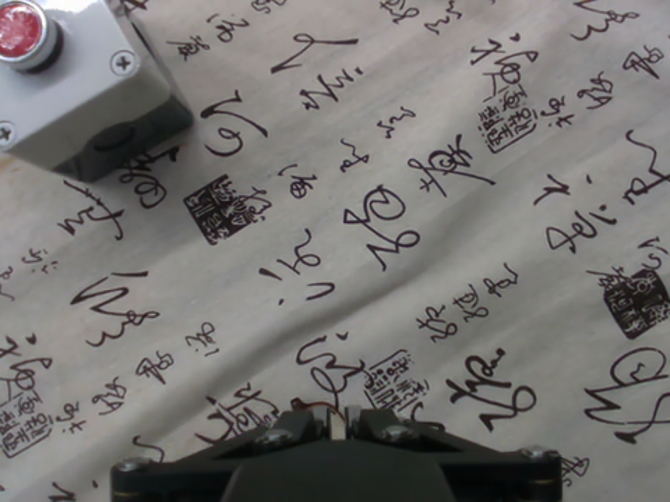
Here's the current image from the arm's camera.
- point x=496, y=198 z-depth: 33.9 centimetres
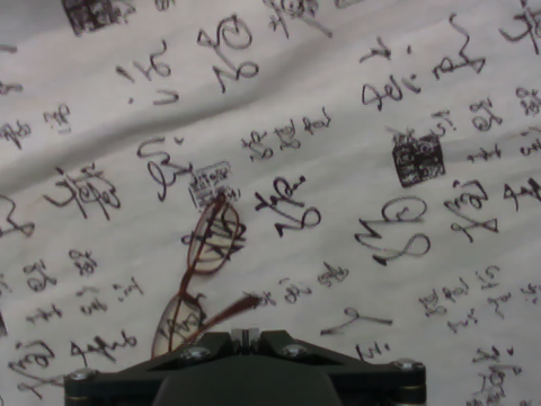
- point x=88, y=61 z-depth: 31.8 centimetres
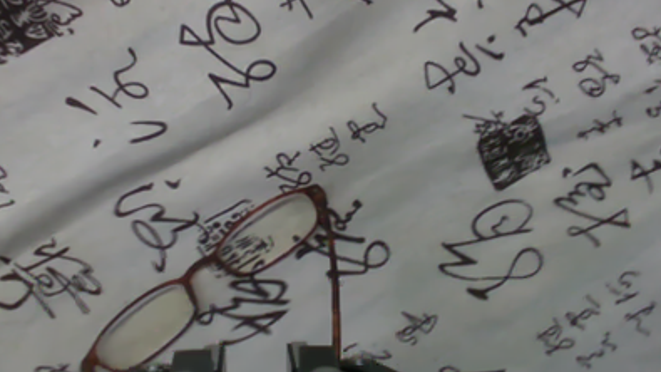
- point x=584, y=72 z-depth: 35.9 centimetres
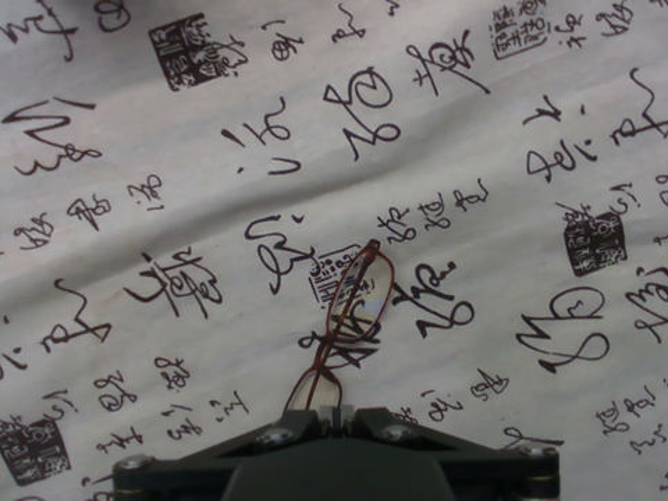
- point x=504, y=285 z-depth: 33.3 centimetres
